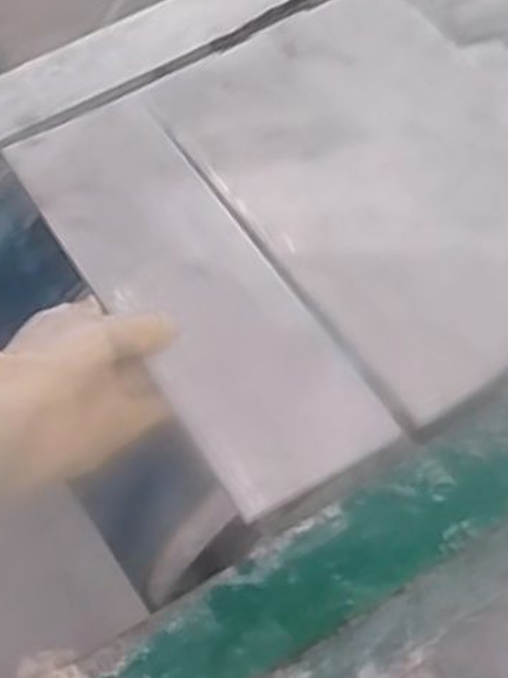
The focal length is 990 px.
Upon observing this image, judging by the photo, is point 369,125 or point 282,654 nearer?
point 282,654

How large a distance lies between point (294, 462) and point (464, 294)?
14.7 cm

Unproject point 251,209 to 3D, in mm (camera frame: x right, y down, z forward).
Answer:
(-2, -81, 625)

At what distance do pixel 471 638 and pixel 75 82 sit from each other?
0.837m

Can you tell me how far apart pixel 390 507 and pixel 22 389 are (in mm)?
210

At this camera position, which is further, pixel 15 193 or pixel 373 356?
pixel 15 193

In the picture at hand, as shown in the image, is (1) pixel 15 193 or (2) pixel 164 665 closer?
(2) pixel 164 665

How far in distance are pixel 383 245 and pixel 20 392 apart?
24.2 centimetres

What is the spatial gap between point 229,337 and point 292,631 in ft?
0.548

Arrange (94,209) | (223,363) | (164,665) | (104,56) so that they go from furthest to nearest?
1. (104,56)
2. (94,209)
3. (223,363)
4. (164,665)

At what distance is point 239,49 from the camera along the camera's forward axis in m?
0.703

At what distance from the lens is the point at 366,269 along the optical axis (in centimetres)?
59.3

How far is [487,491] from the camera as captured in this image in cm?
53.6

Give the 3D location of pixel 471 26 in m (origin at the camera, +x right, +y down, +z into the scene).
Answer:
(0.150, -0.215, 0.694)

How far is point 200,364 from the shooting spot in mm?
562

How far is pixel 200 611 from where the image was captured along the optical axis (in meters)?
0.520

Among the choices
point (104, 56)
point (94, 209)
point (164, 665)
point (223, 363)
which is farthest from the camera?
point (104, 56)

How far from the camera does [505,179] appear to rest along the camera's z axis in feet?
2.047

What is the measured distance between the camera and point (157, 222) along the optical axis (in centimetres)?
61.7

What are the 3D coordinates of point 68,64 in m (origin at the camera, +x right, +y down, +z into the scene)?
(-0.139, -0.206, 0.753)

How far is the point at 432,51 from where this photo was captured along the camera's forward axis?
0.684m

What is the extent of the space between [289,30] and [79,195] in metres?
0.203

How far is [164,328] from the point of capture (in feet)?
1.784
